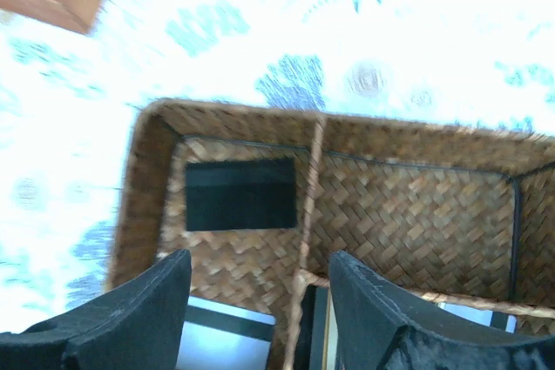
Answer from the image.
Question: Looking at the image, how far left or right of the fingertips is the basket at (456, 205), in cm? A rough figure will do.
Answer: Right 14 cm.

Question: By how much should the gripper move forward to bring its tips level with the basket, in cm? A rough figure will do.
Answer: 10 cm.

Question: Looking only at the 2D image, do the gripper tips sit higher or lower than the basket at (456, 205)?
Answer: Lower.

